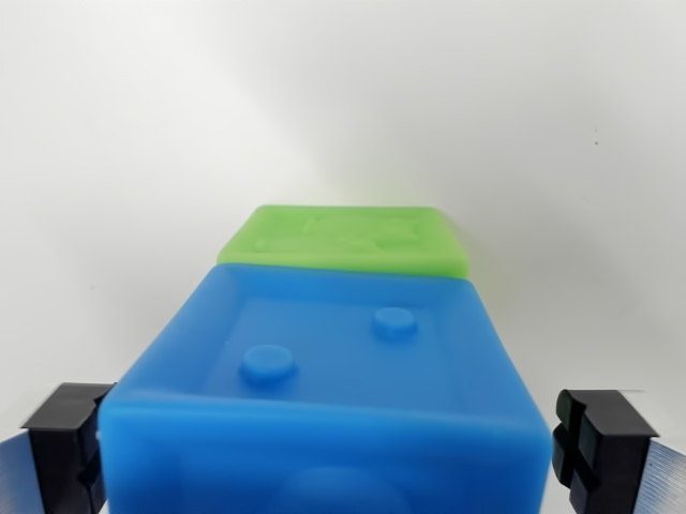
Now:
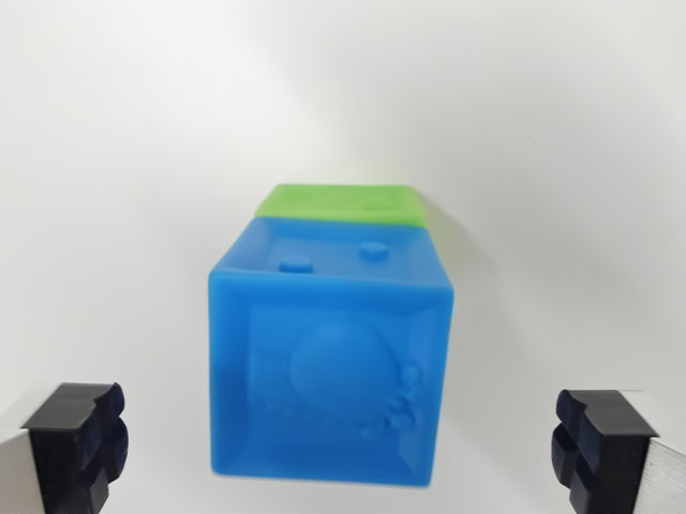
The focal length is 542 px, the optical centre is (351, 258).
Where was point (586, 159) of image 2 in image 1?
[667, 172]
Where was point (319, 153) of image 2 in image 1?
[314, 165]
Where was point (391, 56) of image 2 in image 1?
[411, 35]
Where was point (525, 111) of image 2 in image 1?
[589, 110]
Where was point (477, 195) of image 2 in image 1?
[521, 219]
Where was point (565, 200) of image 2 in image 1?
[637, 226]
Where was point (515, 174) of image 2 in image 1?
[572, 192]
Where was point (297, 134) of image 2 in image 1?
[285, 139]
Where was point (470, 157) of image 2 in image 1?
[513, 171]
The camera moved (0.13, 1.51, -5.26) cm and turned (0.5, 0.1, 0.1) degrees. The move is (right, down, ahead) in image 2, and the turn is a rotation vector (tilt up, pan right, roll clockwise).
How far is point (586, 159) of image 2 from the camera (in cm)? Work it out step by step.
Same point in image 1: (667, 172)
Lens distortion: small
Corrected for the turn = (667, 172) rotated by (-0.5, -0.1, -0.1) degrees = (665, 176)
Parallax in x = 665 − 586 = 79 px
Pixels from centre = 665 − 351 = 314 px
Depth = (focal length × move right − pixels from centre × move ahead) ÷ parallax = (542 × 0.13 − 314 × (-5.26)) ÷ 79 = (70.46 − (-1651.64)) ÷ 79 = 1722.1 ÷ 79 = 21.8 cm
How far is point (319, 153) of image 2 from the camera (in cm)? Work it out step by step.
Same point in image 1: (314, 165)
Lens distortion: small
Corrected for the turn = (314, 165) rotated by (-0.5, -0.1, -0.1) degrees = (313, 170)
Parallax in y = 170 − 153 = 17 px
Pixels from centre = 170 − 258 = -88 px
Depth = (focal length × move down − pixels from centre × move ahead) ÷ parallax = (542 × 1.51 − (-88) × (-5.26)) ÷ 17 = (818.42 − 462.88) ÷ 17 = 355.54 ÷ 17 = 20.9 cm
